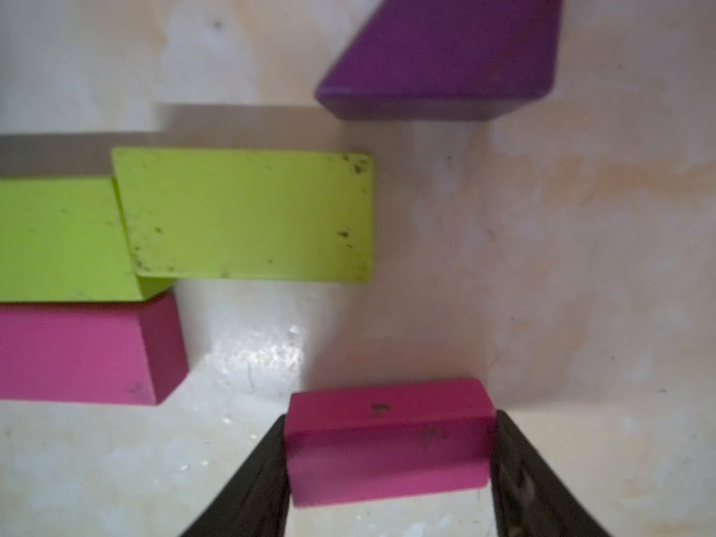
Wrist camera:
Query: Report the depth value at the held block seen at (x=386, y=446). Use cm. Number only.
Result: 8.5
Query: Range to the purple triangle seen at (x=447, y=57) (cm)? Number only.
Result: 5.0
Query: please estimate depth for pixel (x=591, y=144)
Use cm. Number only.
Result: 7.7
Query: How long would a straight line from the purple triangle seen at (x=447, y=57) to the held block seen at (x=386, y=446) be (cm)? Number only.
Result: 8.8
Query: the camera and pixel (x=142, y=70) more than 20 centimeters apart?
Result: No.
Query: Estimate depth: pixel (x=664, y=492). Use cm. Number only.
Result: 10.8
